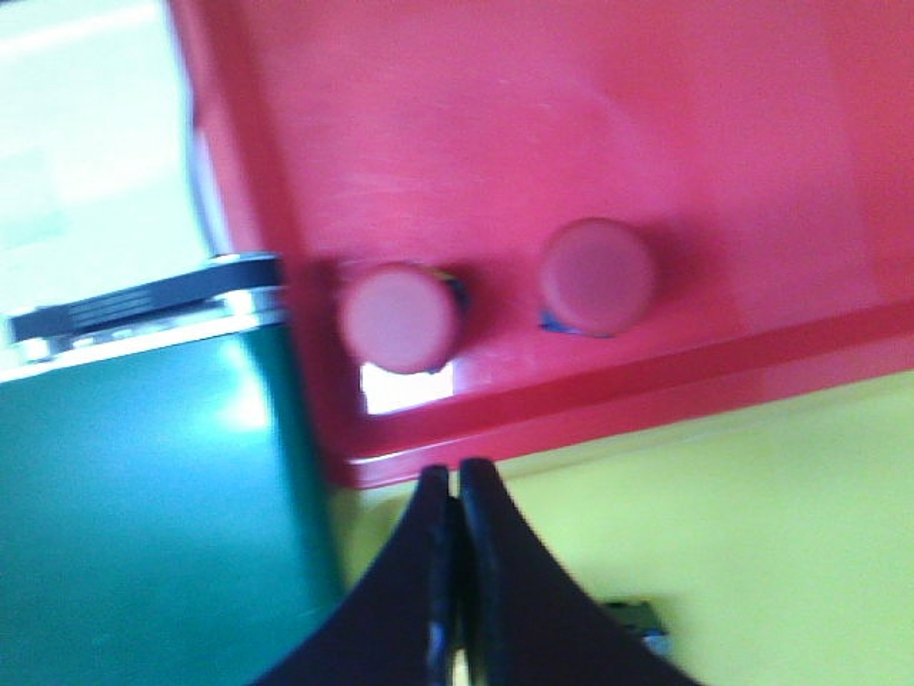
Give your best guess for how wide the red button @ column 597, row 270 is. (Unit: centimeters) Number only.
3.6
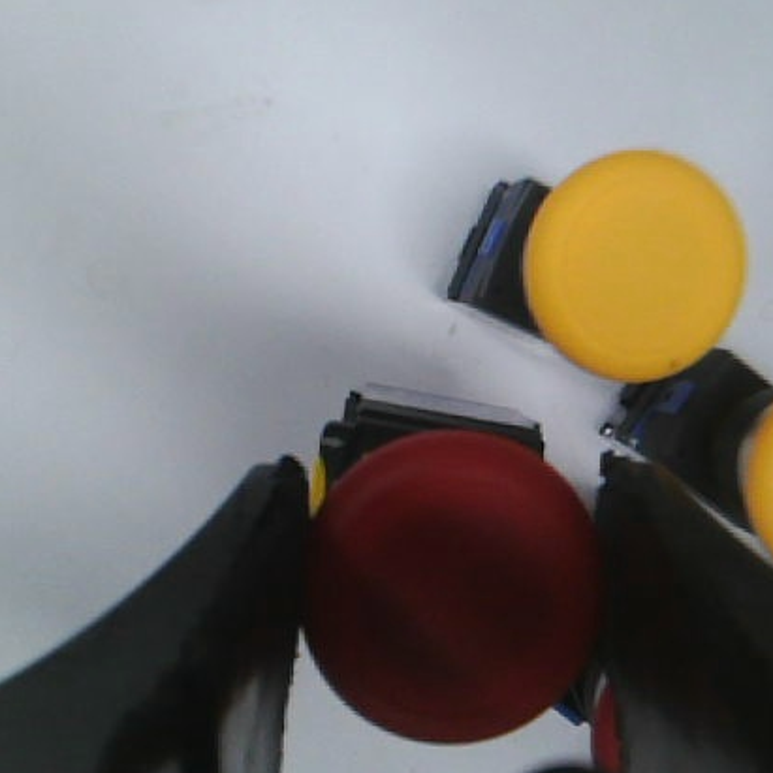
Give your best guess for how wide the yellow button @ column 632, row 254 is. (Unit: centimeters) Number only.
3.8
